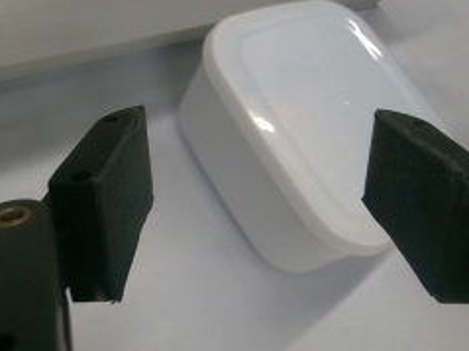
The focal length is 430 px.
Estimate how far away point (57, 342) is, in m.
0.050
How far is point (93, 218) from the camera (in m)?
0.074
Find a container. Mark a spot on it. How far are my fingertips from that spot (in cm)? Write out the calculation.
Where the fingertips would meet: at (250, 132), depth ≈ 10.8 cm
Container: at (301, 122), depth ≈ 18.5 cm
Ahead = object depth - fingertip depth = 18.5 - 10.8 = 7.7 cm
Right of the fingertips ≈ 2.5 cm
Down from the fingertips ≈ -0.8 cm
Total distance = sqrt(ahead^2 + right^2 + down^2) = sqrt(7.7^2 + 2.5^2 + (-0.8)^2) = 8.1 cm
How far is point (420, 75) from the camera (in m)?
0.364
